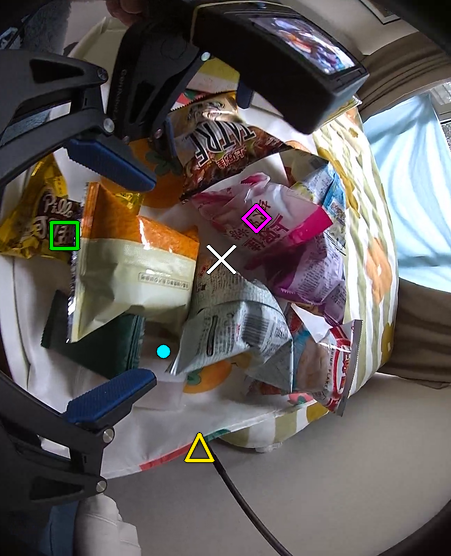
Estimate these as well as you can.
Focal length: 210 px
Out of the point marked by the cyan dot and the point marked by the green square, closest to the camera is the point marked by the green square.
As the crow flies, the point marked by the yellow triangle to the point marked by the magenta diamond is 31 in.
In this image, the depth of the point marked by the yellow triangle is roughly 23 in.
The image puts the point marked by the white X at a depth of 8 in.
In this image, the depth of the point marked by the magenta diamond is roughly 7 in.
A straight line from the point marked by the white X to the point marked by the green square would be 6 in long.
